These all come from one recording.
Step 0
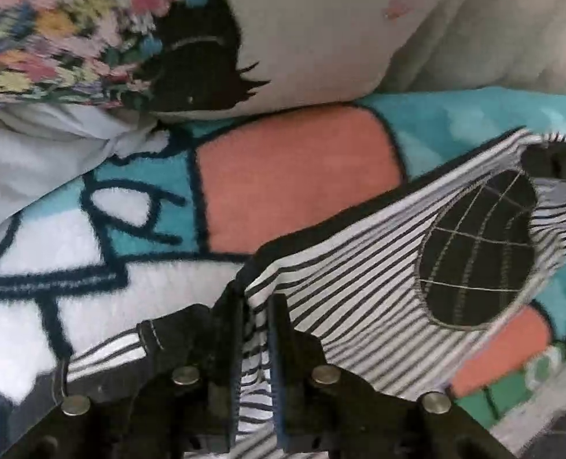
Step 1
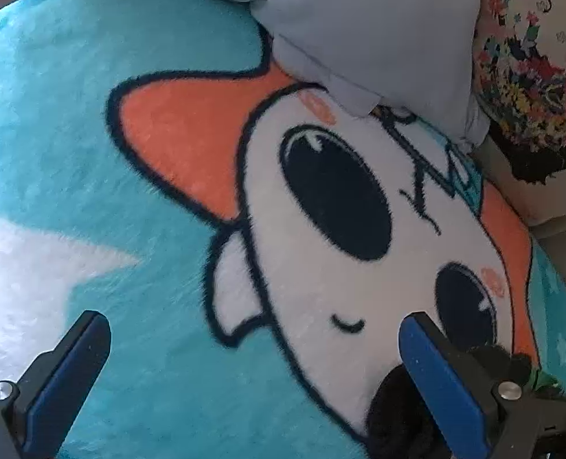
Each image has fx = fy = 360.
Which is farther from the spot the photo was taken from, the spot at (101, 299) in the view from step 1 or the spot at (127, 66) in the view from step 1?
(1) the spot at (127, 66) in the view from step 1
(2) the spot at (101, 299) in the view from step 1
(1)
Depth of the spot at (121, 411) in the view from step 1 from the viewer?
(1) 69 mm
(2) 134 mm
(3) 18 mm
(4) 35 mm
(2)
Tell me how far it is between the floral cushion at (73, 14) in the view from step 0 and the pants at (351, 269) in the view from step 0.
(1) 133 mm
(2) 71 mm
(1)
